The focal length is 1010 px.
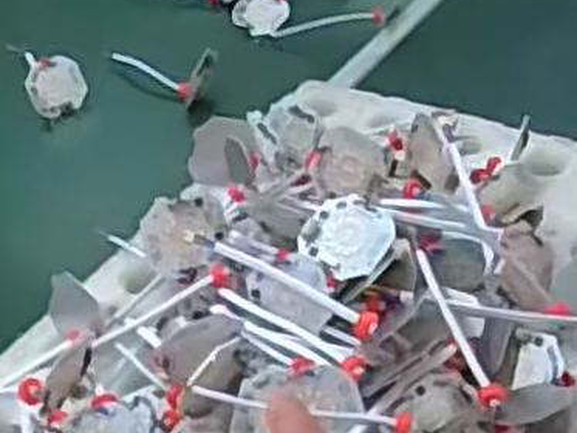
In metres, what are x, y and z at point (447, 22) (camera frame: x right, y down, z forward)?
(0.147, -0.179, 0.929)

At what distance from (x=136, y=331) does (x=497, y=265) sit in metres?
0.208

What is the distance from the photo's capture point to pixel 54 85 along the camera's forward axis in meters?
0.907

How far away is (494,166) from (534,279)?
112 millimetres

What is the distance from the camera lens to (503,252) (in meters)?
0.539

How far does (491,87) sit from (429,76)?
54 millimetres

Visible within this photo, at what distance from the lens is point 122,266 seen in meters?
0.665

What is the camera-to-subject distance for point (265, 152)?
691 millimetres

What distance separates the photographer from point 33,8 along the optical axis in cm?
246.0

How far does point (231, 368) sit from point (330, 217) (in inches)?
4.29

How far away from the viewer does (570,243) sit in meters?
0.621

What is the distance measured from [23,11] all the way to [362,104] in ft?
6.083

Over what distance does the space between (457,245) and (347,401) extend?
0.142 m

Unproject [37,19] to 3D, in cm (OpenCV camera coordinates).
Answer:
(-59.8, -47.2, 247.8)

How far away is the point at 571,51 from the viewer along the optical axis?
0.865 meters

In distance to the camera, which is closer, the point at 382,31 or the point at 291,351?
the point at 291,351

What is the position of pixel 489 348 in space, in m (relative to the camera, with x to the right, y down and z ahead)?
(0.108, 0.071, 0.537)

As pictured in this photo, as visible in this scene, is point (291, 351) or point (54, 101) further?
point (54, 101)

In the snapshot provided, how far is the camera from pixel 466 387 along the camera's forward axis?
50.5 cm

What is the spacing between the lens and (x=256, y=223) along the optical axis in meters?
0.658
